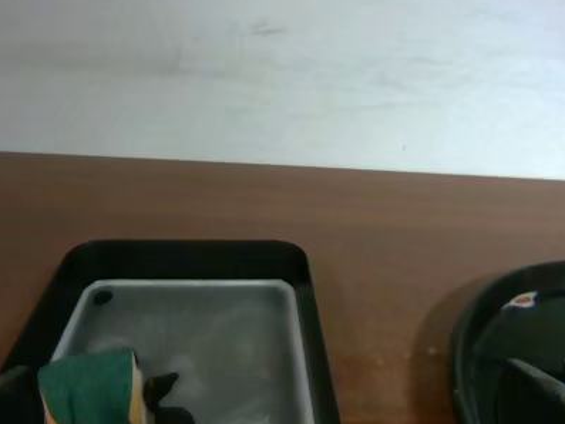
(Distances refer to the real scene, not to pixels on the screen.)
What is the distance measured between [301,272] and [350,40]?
32.1 cm

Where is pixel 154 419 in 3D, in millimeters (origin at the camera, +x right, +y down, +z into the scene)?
(-77, 125, 272)

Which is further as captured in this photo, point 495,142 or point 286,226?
point 495,142

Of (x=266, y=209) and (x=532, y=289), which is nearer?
(x=532, y=289)

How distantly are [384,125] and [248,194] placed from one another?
20.4 cm

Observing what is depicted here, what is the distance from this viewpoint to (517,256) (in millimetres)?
458

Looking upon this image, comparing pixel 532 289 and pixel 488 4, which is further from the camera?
pixel 488 4

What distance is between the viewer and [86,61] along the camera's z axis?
22.94 inches

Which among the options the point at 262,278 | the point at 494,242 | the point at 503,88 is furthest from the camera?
the point at 503,88

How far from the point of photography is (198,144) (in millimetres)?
627

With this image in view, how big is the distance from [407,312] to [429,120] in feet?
1.030

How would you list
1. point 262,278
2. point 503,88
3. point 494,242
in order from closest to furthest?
1. point 262,278
2. point 494,242
3. point 503,88

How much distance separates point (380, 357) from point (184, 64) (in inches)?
16.88

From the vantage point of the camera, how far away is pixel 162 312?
0.357 m

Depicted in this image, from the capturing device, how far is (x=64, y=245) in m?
0.441

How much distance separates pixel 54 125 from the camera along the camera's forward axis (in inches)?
24.50

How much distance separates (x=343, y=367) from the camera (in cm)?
32.1

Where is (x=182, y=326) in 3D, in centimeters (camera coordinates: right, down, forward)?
(-7.5, 8.6, 34.3)

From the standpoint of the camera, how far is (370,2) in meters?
0.543

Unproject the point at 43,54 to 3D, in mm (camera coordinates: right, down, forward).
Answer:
(-302, -198, 580)

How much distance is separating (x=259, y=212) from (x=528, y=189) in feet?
1.155

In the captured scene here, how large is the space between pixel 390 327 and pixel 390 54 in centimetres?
35.3

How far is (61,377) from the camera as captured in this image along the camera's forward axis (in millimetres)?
259
